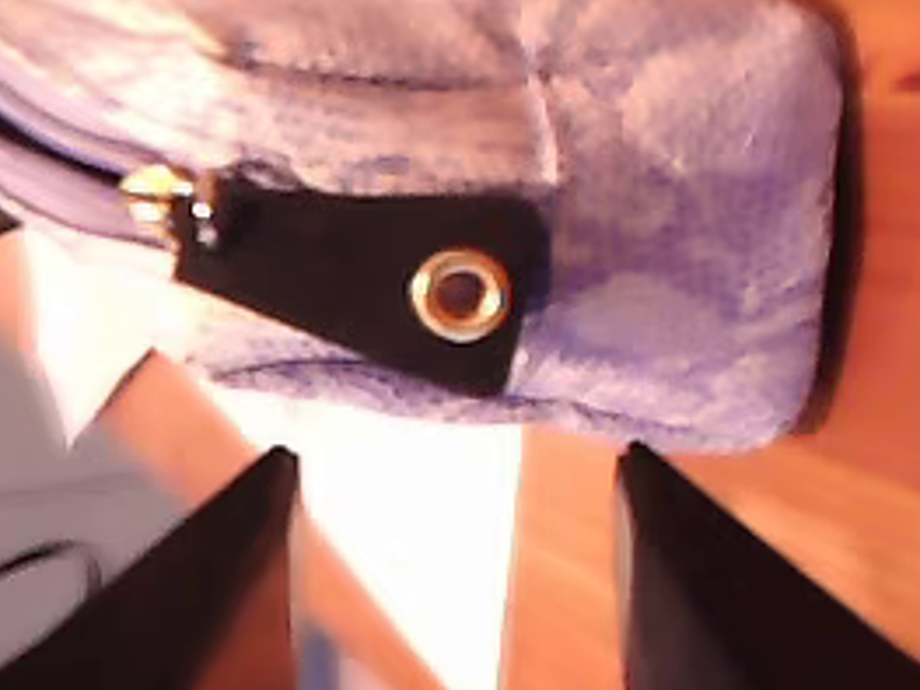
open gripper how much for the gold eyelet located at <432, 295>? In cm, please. 1.0 centimeters
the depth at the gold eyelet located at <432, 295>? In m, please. That's 0.162 meters.
